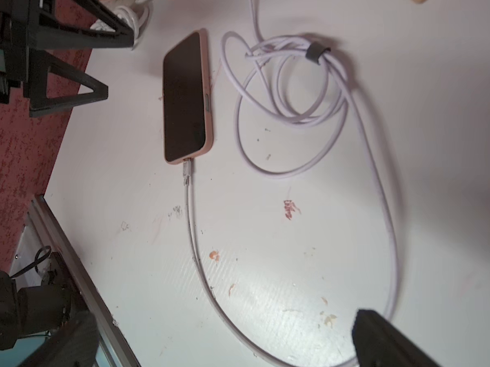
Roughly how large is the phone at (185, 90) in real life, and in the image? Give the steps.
Actual span ≈ 15.5 cm
Opposite edges: (182, 40), (189, 158)
Span in the image = √((189 - 182)² + (158 - 40)²) = 118 px
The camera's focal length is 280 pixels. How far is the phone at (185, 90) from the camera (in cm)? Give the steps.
Depth = focal length · actual span / span in the image = 280 · 15.5 / 118 = 36.8 cm
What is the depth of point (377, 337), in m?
0.082
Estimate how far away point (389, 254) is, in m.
0.185
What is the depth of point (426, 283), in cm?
17.0
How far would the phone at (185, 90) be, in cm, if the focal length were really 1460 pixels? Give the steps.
Depth = focal length · actual span / span in the image = 1460 · 15.5 / 118 = 191.8 cm
